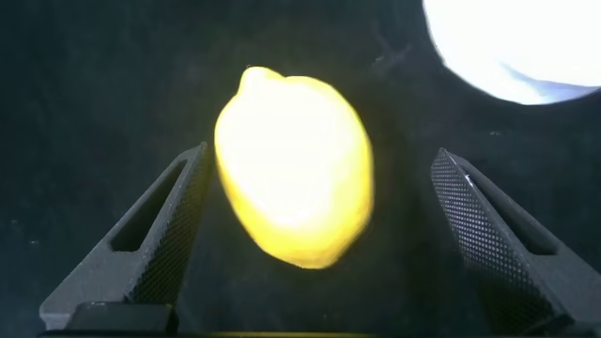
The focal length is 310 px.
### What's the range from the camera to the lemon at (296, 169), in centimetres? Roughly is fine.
10

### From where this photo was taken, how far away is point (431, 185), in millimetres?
152

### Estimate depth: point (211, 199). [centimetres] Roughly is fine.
17

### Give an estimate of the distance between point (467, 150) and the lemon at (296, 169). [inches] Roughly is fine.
4

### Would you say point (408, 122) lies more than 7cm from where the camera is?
yes

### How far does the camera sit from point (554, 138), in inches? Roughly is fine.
6

